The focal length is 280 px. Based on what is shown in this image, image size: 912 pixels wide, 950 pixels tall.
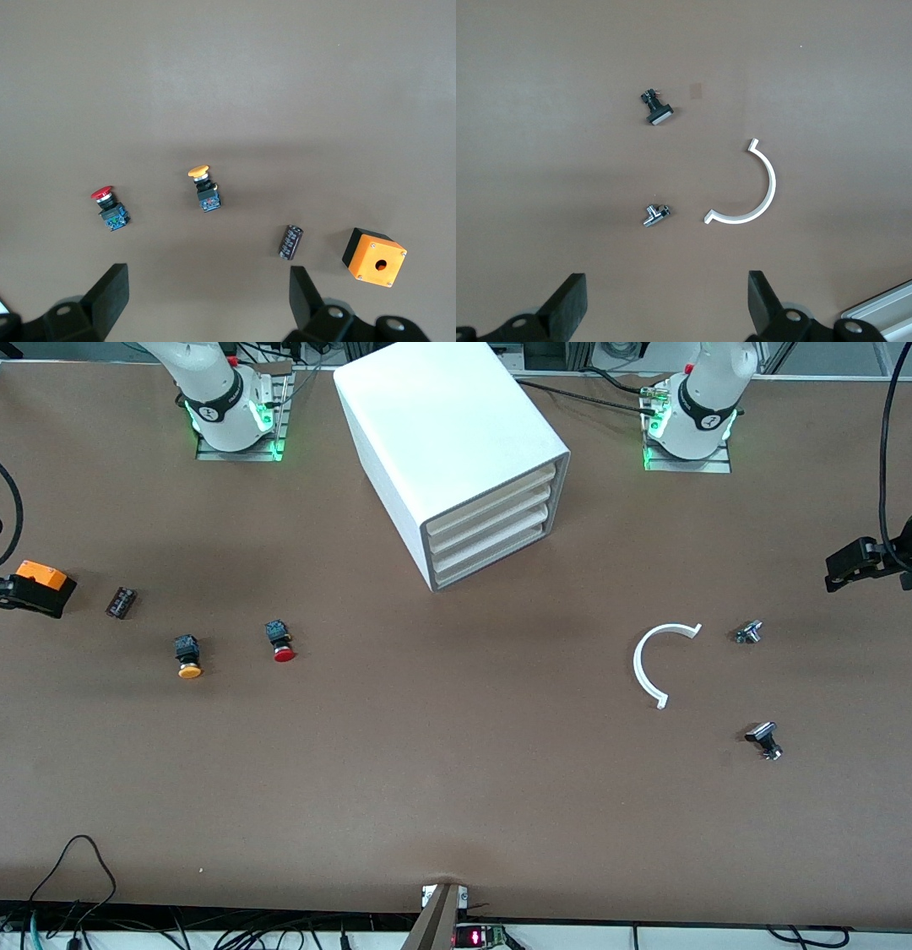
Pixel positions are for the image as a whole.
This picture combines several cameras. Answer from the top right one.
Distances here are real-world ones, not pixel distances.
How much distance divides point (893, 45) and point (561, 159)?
67.6cm

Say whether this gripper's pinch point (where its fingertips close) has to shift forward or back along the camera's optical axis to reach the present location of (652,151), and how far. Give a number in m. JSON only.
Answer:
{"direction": "forward", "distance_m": 0.391}

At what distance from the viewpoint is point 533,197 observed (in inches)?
22.80

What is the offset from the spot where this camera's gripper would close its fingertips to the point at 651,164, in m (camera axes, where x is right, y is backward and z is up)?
(-0.060, -0.395, 0.081)

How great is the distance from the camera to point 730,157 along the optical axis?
1.807 ft

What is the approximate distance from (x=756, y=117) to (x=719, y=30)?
7.03 inches

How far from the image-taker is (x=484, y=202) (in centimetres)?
58.5

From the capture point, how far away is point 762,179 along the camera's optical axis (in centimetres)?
55.5

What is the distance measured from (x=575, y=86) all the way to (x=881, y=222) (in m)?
0.674

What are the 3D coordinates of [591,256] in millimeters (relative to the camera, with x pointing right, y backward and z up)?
(-205, -594, -177)

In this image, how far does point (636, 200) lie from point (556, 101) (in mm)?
253

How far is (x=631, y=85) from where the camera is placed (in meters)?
0.537

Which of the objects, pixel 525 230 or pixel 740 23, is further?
pixel 525 230

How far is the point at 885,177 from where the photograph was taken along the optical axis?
545 millimetres

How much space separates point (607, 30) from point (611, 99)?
130 mm

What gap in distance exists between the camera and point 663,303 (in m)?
0.604

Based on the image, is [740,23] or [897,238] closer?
[740,23]

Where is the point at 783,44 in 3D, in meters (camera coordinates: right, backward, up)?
(0.184, -0.515, 0.245)

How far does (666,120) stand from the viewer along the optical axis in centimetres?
54.5

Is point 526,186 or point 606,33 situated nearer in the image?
point 606,33

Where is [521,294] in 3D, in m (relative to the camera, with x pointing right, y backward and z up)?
(-0.370, -0.614, -0.269)

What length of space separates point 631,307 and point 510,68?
555 millimetres

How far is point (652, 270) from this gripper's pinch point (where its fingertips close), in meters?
0.458

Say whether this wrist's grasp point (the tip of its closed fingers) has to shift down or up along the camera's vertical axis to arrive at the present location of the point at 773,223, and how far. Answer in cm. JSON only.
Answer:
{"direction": "down", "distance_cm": 3.9}

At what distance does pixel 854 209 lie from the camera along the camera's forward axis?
1.826ft
